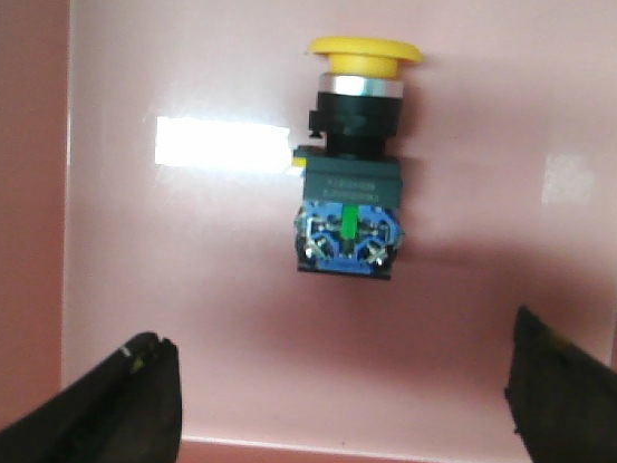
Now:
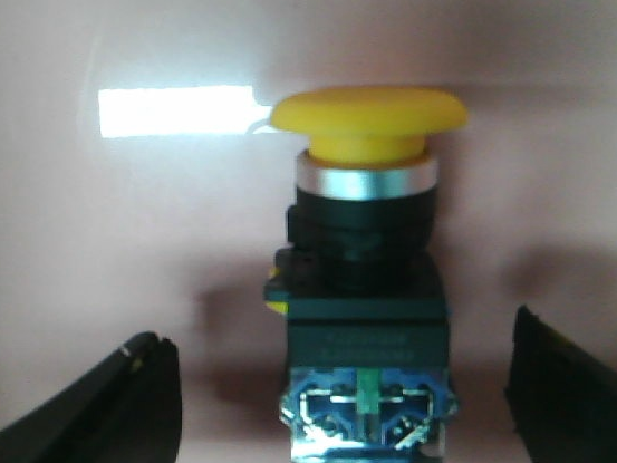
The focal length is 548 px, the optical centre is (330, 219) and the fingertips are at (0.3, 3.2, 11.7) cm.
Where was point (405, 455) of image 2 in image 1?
[368, 268]
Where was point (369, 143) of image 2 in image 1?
[364, 61]
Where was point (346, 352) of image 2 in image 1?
[338, 192]
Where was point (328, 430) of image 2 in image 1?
[322, 247]
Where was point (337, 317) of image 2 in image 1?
[335, 170]
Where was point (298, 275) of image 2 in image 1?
[314, 147]
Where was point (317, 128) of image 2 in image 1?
[334, 48]
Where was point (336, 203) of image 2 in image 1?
[340, 96]
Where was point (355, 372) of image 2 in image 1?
[342, 206]
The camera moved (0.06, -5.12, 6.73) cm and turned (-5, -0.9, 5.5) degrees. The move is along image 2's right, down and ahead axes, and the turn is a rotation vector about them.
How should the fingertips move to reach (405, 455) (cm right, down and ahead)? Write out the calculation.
In image 1: (368, 268)
Lens distortion: small
Corrected for the turn = (368, 268) rotated by (5, 0.9, -5.5) degrees = (379, 216)
Shift in y = 216 - 455 = -239 px
Pixels from centre = 216 - 219 = -3 px
Depth = (focal length × move down - pixels from centre × move ahead) / shift = (548 × (-5.12) - (-3) × 6.73) / (-239) = (-2805.76 - (-20.19)) / (-239) = -2785.57 / (-239) = 11.7 cm
Right of the camera = (x - centre x) × depth / focal length = (405 - 330) × 11.7 / 548 = 1.6 cm
Down from the camera = (y - centre y) × depth / focal length = (455 - 219) × 11.7 / 548 = 5.0 cm
From the fingertips = (right, down, depth) - fingertips = (1.6, 5.0, 11.7) - (0.3, 3.2, 11.7) = (1.3, 1.8, 0.0) cm
Between the fingers? maybe
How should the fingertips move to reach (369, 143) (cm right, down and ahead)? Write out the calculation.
In image 1: (364, 61)
Lens distortion: small
Corrected for the turn = (364, 61) rotated by (5, 0.9, -5.5) degrees = (356, 5)
Shift in y = 5 - 143 = -138 px
Pixels from centre = 5 - 219 = -214 px
Depth = (focal length × move down - pixels from centre × move ahead) / shift = (548 × (-5.12) - (-214) × 6.73) / (-138) = (-2805.76 - (-1440.22)) / (-138) = -1365.54 / (-138) = 9.9 cm
Right of the camera = (x - centre x) × depth / focal length = (369 - 330) × 9.9 / 548 = 0.7 cm
Down from the camera = (y - centre y) × depth / focal length = (143 - 219) × 9.9 / 548 = -1.4 cm
From the fingertips = (right, down, depth) - fingertips = (0.7, -1.4, 9.9) - (0.3, 3.2, 11.7) = (0.4, -4.6, -1.8) cm
Between the fingers? no
